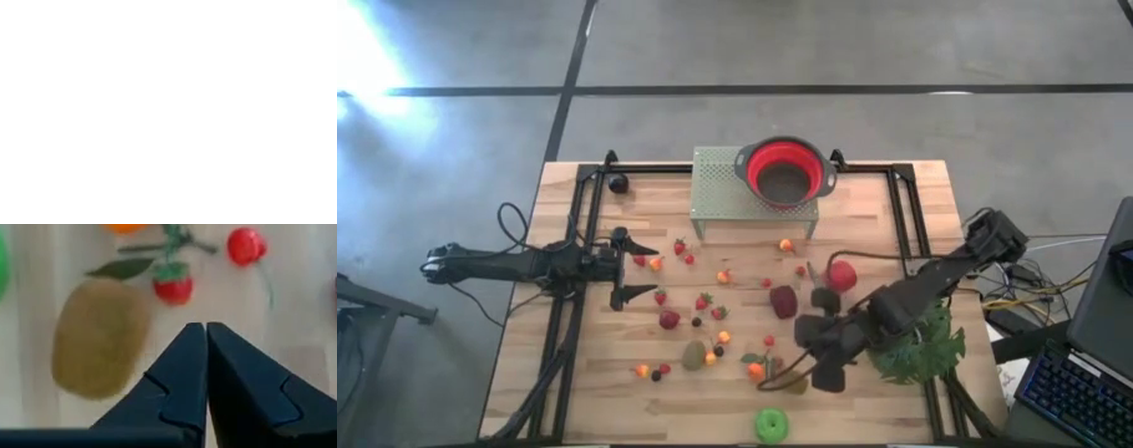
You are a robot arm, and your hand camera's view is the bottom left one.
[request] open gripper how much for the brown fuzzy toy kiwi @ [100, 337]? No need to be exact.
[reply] 5 cm
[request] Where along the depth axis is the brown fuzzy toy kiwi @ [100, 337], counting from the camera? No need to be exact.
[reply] 23 cm
